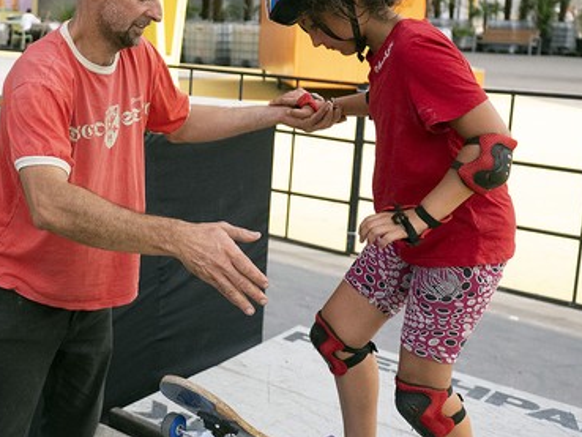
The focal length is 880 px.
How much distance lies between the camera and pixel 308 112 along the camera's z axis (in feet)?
9.19

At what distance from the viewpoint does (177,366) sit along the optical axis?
4.01 metres

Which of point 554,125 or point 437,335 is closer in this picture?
point 437,335

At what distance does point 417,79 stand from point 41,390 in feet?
4.58

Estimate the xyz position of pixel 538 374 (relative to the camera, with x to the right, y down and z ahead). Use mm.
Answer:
(1297, 823, 4725)

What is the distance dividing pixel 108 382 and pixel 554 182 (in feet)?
27.0

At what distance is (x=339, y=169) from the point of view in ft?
36.5

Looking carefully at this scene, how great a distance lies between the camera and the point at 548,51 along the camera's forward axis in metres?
36.5

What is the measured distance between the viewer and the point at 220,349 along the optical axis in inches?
172

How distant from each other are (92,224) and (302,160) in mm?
9699

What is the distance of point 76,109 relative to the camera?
224 cm

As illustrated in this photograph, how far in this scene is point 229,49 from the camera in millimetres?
25720

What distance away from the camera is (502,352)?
5018 millimetres

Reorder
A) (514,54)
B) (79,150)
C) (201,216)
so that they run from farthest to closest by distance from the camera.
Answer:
(514,54)
(201,216)
(79,150)

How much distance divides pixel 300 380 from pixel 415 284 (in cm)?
145

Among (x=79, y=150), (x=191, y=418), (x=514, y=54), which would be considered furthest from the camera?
(x=514, y=54)

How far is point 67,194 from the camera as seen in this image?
1925 mm

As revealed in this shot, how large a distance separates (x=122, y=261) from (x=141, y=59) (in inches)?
23.3

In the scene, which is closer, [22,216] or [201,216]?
[22,216]

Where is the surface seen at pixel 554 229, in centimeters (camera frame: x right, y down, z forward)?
(239, 10, 824)

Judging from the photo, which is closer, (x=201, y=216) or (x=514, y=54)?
(x=201, y=216)

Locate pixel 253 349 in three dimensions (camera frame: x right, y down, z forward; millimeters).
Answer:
(-177, 609, 4063)

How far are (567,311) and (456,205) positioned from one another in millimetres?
3977
